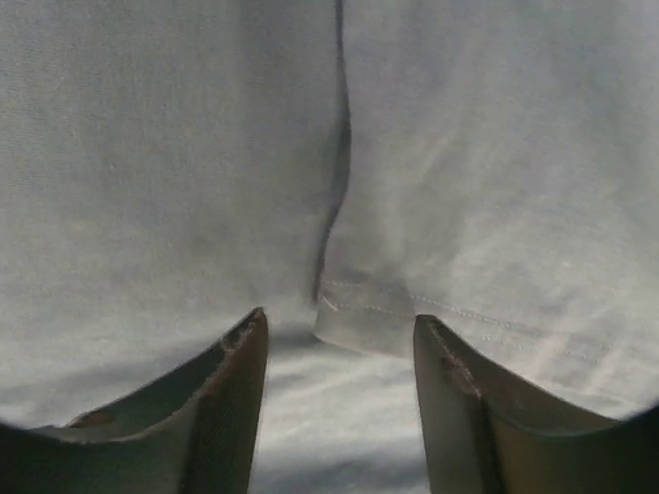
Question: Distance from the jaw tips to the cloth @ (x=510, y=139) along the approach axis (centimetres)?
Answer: 3.1cm

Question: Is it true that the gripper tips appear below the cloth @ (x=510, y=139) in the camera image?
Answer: yes

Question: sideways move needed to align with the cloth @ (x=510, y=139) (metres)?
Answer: right by 0.045m

